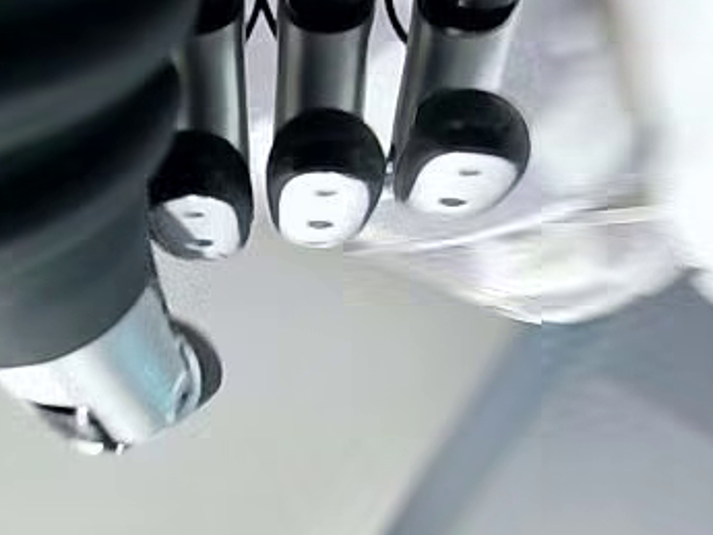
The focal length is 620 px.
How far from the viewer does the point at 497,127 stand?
12.1 cm

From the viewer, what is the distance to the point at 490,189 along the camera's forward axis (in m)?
0.129

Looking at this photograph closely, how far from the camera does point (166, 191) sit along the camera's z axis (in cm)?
11.1

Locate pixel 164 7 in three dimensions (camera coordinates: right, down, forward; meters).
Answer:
(-0.017, -0.023, 0.055)

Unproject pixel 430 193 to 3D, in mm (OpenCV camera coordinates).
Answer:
(14, -15, 129)

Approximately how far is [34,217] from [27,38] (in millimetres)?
16

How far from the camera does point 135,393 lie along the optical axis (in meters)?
0.102

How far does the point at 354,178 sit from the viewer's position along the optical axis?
4.95 inches

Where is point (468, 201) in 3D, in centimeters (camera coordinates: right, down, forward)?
(2.2, -1.3, 13.3)

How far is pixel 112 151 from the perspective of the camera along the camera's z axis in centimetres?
5.9

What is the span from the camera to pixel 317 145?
12.6 cm

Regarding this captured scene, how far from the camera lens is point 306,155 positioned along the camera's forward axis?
126 mm

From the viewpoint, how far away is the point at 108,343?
3.36 inches
